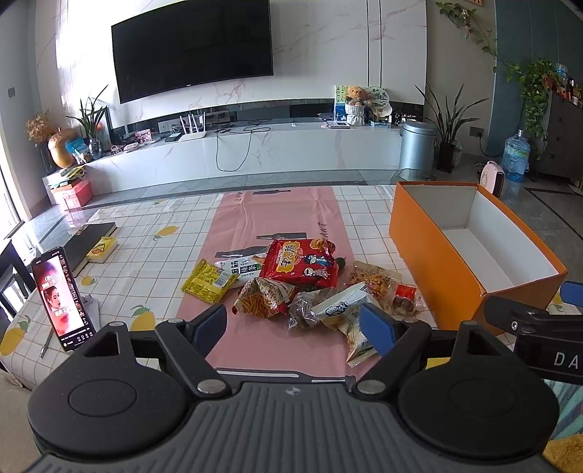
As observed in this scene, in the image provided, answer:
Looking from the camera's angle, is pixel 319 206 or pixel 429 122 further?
pixel 429 122

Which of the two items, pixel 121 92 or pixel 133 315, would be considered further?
pixel 121 92

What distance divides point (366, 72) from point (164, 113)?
1.548 meters

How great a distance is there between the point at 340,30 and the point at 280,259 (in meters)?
1.873

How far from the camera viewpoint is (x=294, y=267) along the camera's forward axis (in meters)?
0.401

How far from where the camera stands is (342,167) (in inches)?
72.39

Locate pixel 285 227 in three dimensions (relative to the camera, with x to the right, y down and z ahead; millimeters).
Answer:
(-15, -33, 562)

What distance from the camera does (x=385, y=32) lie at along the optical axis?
1440 millimetres

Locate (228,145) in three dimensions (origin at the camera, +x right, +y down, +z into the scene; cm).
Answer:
(-42.8, -65.7, 170.3)

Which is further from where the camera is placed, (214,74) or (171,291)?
(214,74)

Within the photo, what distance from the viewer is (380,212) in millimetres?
596

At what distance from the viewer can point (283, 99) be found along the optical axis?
1.772 metres

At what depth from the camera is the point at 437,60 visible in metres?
1.546

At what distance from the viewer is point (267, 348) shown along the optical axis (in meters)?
0.334

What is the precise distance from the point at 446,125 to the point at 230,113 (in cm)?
167.4

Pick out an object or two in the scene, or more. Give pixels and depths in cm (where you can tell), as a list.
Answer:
- counter (153,255): 50.6 cm
- dark book (91,240): 53.4 cm
- pink runner (277,215): 59.9 cm
- propped phone (60,298)

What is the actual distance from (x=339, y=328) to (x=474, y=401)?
0.291 m

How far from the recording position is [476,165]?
198.5 centimetres
